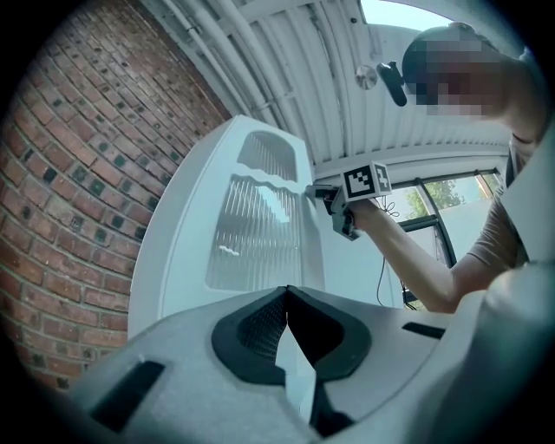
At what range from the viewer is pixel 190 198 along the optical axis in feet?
0.729

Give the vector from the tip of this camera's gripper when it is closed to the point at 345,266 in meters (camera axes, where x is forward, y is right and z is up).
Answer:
(1.062, 0.619, -0.385)

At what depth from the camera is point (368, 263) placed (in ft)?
3.611

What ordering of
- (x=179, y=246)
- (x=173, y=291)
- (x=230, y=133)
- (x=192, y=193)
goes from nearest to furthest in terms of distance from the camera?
(x=173, y=291) < (x=179, y=246) < (x=192, y=193) < (x=230, y=133)

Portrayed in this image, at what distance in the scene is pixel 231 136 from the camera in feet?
1.153

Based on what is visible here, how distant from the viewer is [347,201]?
23.9 centimetres

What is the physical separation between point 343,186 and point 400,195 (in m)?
2.089

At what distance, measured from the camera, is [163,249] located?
185mm

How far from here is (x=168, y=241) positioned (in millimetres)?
187

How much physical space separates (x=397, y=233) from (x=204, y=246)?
1.196 feet

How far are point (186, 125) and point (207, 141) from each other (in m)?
0.334

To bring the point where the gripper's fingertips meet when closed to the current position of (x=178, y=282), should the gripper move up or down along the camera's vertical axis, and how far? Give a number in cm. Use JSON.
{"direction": "down", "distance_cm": 4.1}

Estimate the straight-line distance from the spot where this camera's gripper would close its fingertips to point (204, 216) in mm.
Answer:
215

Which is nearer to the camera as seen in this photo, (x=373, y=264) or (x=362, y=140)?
(x=373, y=264)

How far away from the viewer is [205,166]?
0.870ft

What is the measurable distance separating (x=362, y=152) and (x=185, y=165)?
2.006 meters

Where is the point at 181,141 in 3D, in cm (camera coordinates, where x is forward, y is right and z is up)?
(48.6, -48.2, 38.9)

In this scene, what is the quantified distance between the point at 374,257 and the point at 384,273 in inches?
7.11

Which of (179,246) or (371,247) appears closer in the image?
(179,246)

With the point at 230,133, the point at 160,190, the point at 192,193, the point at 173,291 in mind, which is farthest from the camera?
the point at 160,190

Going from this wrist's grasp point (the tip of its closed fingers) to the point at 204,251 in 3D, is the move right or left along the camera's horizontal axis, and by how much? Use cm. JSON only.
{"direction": "left", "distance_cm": 15.3}

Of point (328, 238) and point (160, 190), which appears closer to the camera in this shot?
point (160, 190)

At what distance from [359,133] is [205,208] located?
187.7cm

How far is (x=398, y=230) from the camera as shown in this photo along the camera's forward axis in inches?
7.87

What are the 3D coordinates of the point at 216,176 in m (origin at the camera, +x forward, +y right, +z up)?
(0.282, -0.153, 0.107)

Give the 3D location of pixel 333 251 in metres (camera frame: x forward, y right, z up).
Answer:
(1.282, 0.536, -0.301)

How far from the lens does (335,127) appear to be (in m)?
1.293
